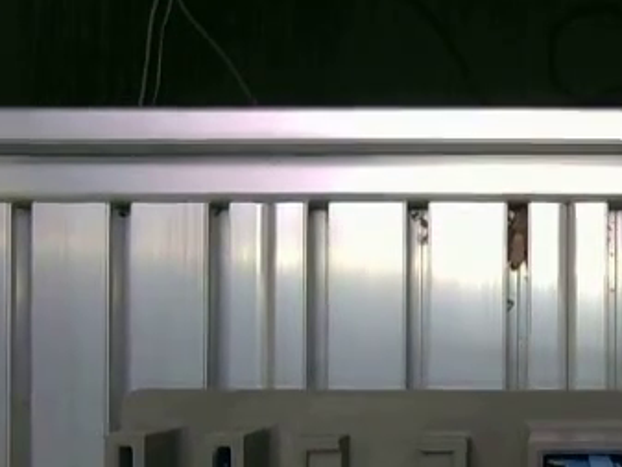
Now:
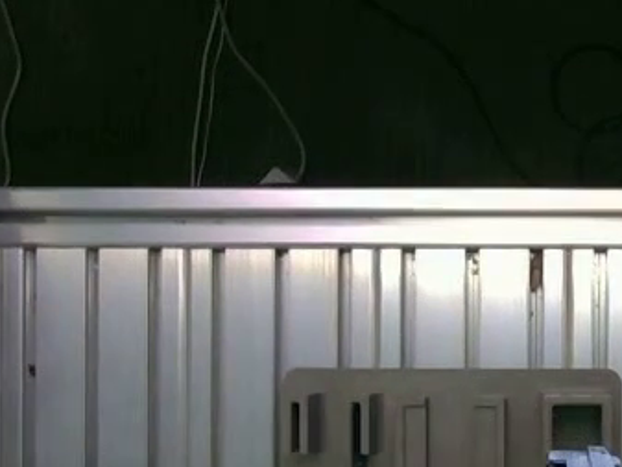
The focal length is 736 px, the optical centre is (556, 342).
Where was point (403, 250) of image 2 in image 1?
[310, 204]
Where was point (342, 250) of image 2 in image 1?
[215, 205]
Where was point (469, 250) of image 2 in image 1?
[414, 204]
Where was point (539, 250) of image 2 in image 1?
[523, 204]
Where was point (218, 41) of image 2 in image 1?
[166, 2]
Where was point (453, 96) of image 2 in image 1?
[434, 64]
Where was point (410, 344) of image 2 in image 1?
[321, 353]
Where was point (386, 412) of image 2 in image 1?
[280, 460]
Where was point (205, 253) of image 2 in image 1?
[2, 211]
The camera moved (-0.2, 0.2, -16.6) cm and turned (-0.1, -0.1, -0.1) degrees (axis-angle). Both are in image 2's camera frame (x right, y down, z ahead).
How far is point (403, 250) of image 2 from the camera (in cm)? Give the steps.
Same point in image 1: (310, 204)
Lens distortion: small
Without the rotation = (310, 204) rotated by (0.1, 0.1, 0.1) degrees = (312, 202)
Parallax in x = 312 - 403 = -91 px
Pixels from centre = 312 - 556 = -244 px
Depth = (focal length · move right - pixels from centre · move ahead) / parallax = (736 · (-0.2) - (-244) · (-16.6)) / (-91) = (-147.2 - 4050.4) / (-91) = -4197.6 / (-91) = 46.1 cm
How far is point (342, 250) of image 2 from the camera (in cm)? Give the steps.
Same point in image 1: (215, 205)
Lens distortion: small
Without the rotation = (215, 205) rotated by (0.1, 0.1, 0.1) degrees = (217, 203)
Parallax in x = 217 - 342 = -125 px
Pixels from centre = 217 - 556 = -339 px
Depth = (focal length · move right - pixels from centre · move ahead) / parallax = (736 · (-0.2) - (-339) · (-16.6)) / (-125) = (-147.2 - 5627.4) / (-125) = -5774.6 / (-125) = 46.2 cm
